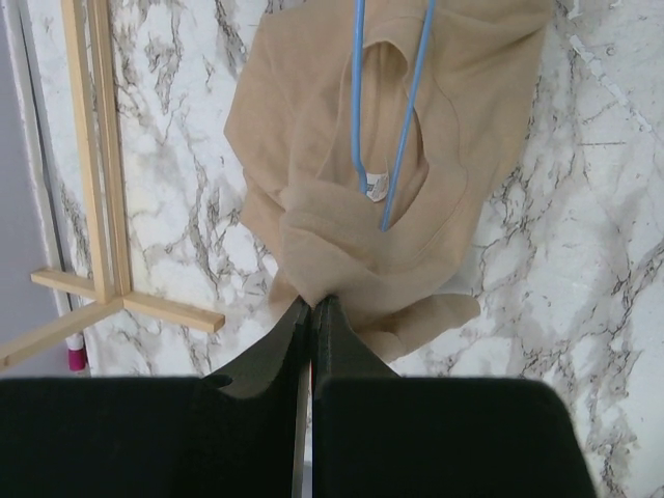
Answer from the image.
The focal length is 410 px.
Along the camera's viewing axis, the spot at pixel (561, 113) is 311 mm out.
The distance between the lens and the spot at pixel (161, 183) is 442 mm.
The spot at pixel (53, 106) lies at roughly 457 mm from the camera.
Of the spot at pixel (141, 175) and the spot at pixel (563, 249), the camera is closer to the spot at pixel (563, 249).
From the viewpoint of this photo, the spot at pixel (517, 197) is 338 mm away.
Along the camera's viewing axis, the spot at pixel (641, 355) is 345 mm out.
